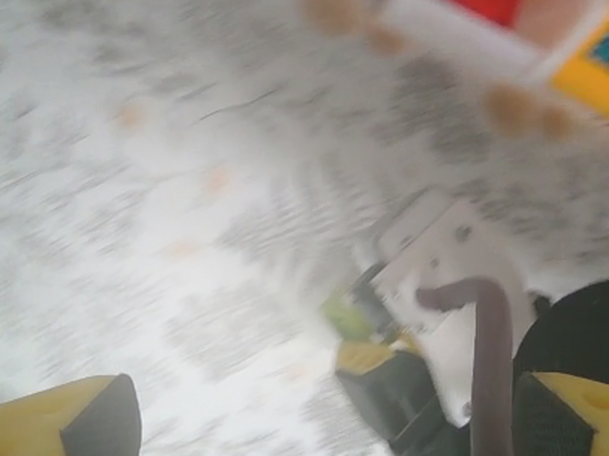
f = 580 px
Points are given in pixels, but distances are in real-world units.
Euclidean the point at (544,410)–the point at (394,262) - 4.9 inches
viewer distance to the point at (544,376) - 3.4 inches
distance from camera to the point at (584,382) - 3.3 inches
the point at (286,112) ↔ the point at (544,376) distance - 10.9 inches
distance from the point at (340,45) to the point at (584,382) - 12.0 inches
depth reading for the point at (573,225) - 16.6 inches
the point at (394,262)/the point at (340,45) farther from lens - The point at (340,45)
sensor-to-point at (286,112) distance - 13.6 inches
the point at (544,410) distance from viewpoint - 3.3 inches
